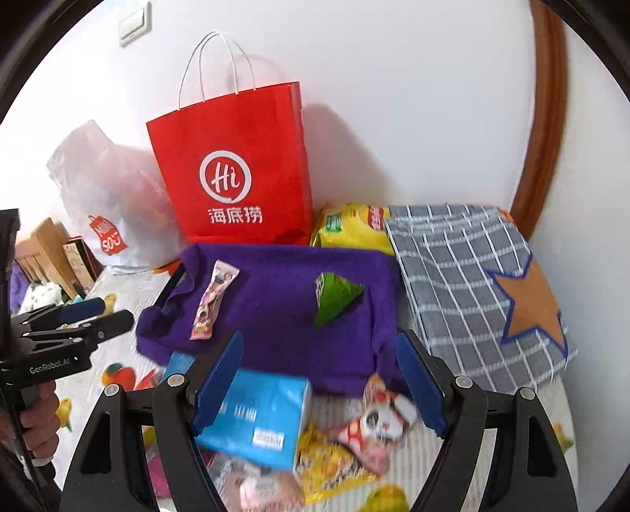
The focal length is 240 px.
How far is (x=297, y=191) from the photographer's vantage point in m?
0.320

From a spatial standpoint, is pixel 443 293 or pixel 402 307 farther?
pixel 402 307

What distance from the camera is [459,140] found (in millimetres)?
347

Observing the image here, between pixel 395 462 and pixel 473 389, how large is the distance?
7.70 inches

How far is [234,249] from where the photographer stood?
389 mm

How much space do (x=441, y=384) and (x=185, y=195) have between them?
0.402 meters

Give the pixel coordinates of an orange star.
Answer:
(533, 299)

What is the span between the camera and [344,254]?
367 millimetres

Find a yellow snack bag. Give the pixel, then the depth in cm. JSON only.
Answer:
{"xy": [351, 229], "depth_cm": 39.0}

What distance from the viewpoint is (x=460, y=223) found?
365 mm

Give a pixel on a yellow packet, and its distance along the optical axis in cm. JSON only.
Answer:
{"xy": [335, 469], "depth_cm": 15.0}

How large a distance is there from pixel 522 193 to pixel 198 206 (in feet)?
2.118

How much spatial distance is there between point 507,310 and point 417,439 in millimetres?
220

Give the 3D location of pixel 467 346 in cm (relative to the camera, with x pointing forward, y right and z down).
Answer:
(23.5, 17.3, 9.2)

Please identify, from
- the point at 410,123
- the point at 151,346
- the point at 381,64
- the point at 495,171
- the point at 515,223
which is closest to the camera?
the point at 151,346

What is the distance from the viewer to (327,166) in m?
0.409

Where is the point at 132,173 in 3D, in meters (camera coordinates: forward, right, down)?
(0.311, -0.332, -0.166)

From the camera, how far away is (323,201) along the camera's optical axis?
45.5 cm

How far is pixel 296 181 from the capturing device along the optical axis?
0.309 metres

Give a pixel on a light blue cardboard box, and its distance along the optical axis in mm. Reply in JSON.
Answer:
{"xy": [256, 414], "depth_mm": 174}

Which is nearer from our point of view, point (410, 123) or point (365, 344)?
point (365, 344)
